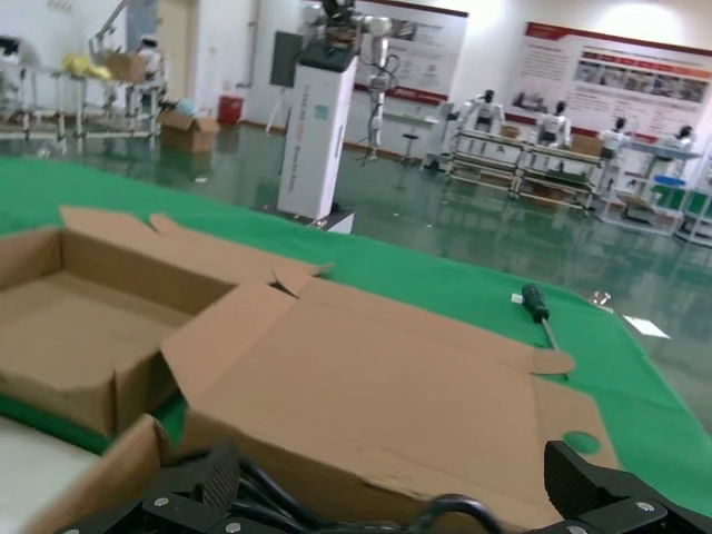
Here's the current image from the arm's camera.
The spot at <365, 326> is 5.3 centimetres above the table.
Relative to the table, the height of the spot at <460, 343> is 5.2 centimetres.
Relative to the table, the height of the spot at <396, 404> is 4.7 centimetres.
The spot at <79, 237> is 4.4 centimetres above the table.
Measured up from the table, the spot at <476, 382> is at 4.9 centimetres.
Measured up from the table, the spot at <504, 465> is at 4.5 centimetres.
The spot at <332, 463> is 4.6 centimetres above the table.
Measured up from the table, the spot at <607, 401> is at 0.0 centimetres.
